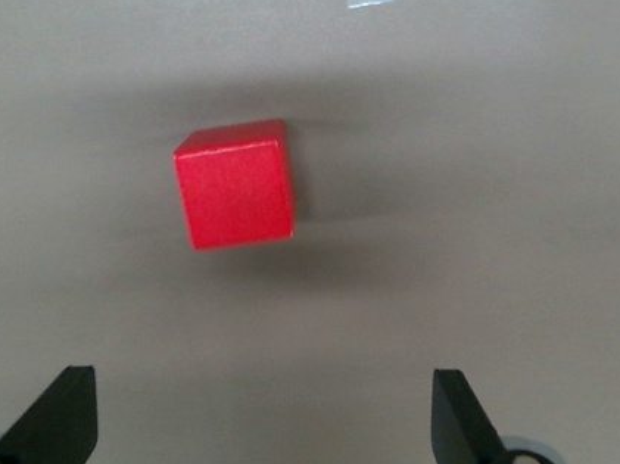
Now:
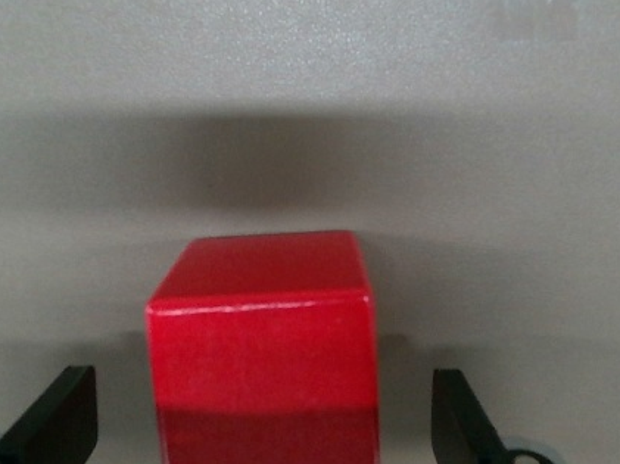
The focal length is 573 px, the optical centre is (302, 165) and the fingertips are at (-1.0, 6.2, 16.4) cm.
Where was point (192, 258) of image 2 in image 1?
[194, 136]
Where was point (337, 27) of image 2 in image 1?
[260, 5]
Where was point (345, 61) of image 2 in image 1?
[265, 24]
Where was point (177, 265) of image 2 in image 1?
[187, 139]
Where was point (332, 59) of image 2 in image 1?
[258, 24]
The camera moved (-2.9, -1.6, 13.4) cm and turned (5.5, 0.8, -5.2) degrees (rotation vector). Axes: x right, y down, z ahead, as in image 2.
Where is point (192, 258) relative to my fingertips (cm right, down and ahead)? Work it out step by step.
In image 1: (194, 136)
Lens distortion: small
Corrected for the turn = (194, 136) rotated by (-5.5, -0.8, 5.2) degrees = (186, 181)
Parallax in y = 181 - 258 = -77 px
Pixels from centre = 181 - 165 = 16 px
Depth = (focal length * move down - pixels from centre * move ahead) / parallax = (573 * (-1.6) - 16 * 13.4) / (-77) = (-916.8 - 214.4) / (-77) = -1131.2 / (-77) = 14.7 cm
Right of the camera = (x - centre x) * depth / focal length = (192 - 302) * 14.7 / 573 = -2.8 cm
Down from the camera = (y - centre y) * depth / focal length = (258 - 165) * 14.7 / 573 = 2.4 cm
From the fingertips = (right, down, depth) - fingertips = (-2.8, 2.4, 14.7) - (-1.0, 6.2, 16.4) = (-1.8, -3.8, -1.7) cm
Would closing now pinch that exact spot? no
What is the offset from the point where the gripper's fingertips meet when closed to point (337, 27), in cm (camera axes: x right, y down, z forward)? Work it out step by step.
In image 1: (260, 5)
Lens distortion: small
Corrected for the turn = (260, 5) rotated by (-5.5, -0.8, 5.2) degrees = (265, 59)
Parallax in x = 265 - 337 = -72 px
Pixels from centre = 265 - 302 = -37 px
Depth = (focal length * move right - pixels from centre * move ahead) / parallax = (573 * (-2.9) - (-37) * 13.4) / (-72) = (-1661.7 - (-495.8)) / (-72) = -1165.9 / (-72) = 16.2 cm
Right of the camera = (x - centre x) * depth / focal length = (337 - 302) * 16.2 / 573 = 1.0 cm
Down from the camera = (y - centre y) * depth / focal length = (27 - 165) * 16.2 / 573 = -3.9 cm
From the fingertips = (right, down, depth) - fingertips = (1.0, -3.9, 16.2) - (-1.0, 6.2, 16.4) = (2.0, -10.1, -0.2) cm
Would closing now pinch that exact spot? no
